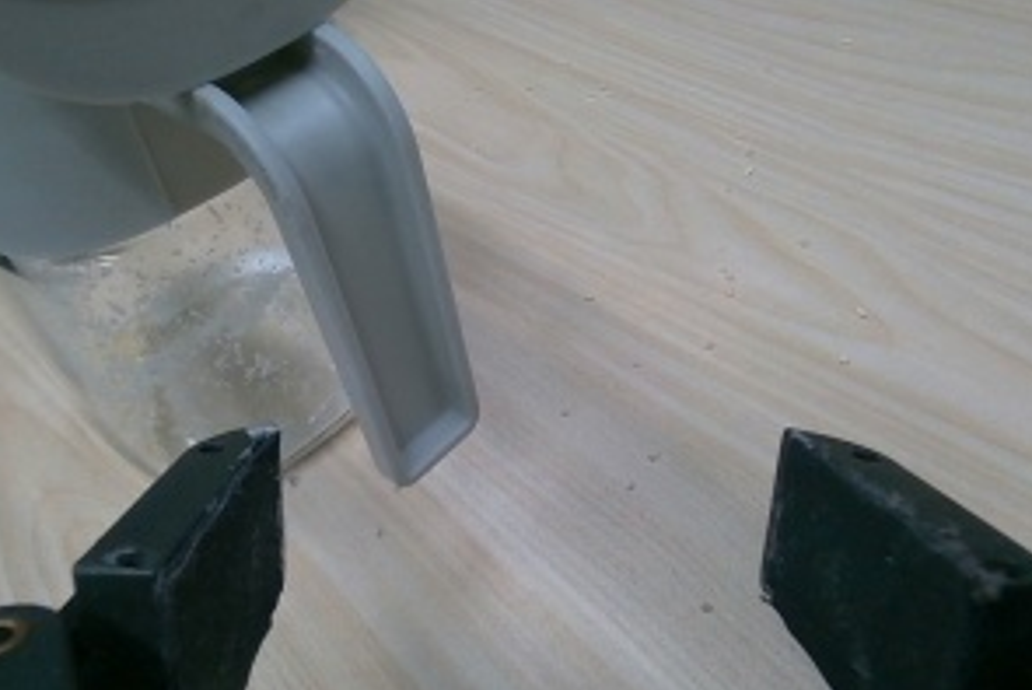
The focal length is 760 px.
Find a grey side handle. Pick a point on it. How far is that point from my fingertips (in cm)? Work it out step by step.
Where the fingertips would meet: pixel (510, 461), depth ≈ 11.2 cm
Grey side handle: pixel (309, 124), depth ≈ 10.0 cm
Forward = object depth − fingertip depth = 10.0 − 11.2 = -1.2 cm
Right of the fingertips ≈ -2.7 cm
Down from the fingertips ≈ -4.5 cm
Straight-line distance = √(forward² + right² + down²) = √((-1.2)² + (-2.7)² + (-4.5)²) = 5.4 cm
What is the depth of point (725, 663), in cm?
13.3
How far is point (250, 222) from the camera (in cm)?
13.1
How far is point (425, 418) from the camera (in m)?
0.135
